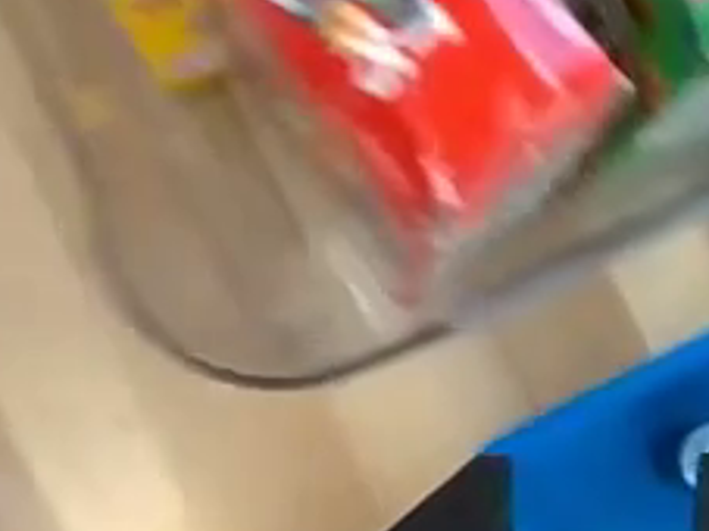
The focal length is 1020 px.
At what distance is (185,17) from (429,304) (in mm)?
97

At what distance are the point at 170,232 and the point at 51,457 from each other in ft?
0.218

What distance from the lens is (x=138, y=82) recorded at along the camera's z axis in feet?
0.965

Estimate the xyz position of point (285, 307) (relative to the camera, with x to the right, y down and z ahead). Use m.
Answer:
(-0.017, 0.012, 0.285)

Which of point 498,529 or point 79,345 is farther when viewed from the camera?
point 79,345

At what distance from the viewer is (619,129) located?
0.219 metres

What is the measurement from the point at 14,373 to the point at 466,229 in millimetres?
154

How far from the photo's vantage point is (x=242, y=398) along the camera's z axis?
0.924ft

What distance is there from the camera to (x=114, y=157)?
292 mm

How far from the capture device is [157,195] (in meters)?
0.290

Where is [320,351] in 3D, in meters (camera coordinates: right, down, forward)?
(-0.008, 0.024, 0.283)

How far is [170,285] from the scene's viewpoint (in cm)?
28.7

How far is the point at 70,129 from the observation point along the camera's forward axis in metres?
0.293

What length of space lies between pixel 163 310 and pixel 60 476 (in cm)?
5.0

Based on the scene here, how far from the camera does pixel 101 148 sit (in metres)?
0.292

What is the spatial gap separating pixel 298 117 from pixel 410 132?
4.8 centimetres

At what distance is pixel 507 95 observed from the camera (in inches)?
6.32

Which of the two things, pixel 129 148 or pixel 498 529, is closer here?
pixel 498 529

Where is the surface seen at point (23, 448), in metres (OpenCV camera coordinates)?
(-0.084, 0.048, 0.280)
